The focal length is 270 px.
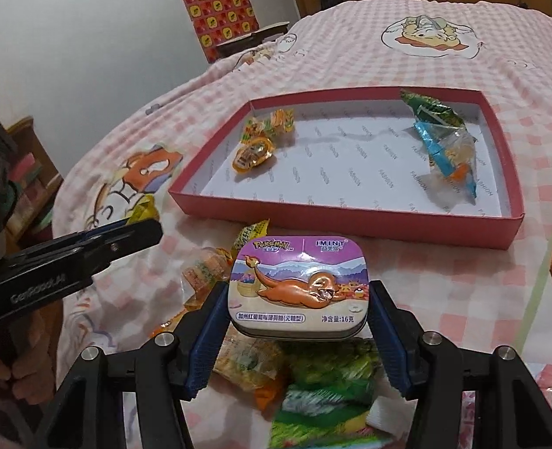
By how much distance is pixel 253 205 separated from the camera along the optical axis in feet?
0.618

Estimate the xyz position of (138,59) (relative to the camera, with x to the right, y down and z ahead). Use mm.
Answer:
(-946, -1074, 1382)

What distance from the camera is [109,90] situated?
1297 mm

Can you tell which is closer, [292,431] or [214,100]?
[292,431]

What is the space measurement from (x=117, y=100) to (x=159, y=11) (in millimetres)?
743

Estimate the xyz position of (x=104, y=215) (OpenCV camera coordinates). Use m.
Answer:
(-0.235, -0.010, 0.315)

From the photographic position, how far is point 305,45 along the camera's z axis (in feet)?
2.016

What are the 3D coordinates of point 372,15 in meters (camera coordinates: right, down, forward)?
(0.286, -0.658, 0.619)

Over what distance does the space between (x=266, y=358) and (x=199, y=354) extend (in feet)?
0.185

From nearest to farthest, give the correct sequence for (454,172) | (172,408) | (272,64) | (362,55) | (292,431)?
(172,408)
(292,431)
(454,172)
(362,55)
(272,64)

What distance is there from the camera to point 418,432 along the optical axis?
40mm

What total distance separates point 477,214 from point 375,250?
0.078 meters

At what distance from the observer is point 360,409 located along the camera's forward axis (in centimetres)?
9.4

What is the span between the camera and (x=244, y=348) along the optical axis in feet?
0.429

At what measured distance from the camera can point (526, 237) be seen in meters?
0.117

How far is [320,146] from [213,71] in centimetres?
60.5

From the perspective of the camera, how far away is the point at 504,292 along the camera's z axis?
108mm

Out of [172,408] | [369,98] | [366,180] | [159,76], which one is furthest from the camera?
[159,76]

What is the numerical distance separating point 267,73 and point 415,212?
1.738 feet

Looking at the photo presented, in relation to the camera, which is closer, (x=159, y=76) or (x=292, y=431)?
(x=292, y=431)

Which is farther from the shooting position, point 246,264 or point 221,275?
point 221,275

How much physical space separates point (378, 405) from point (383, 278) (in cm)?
7.5

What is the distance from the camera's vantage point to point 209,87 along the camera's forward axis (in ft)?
1.920
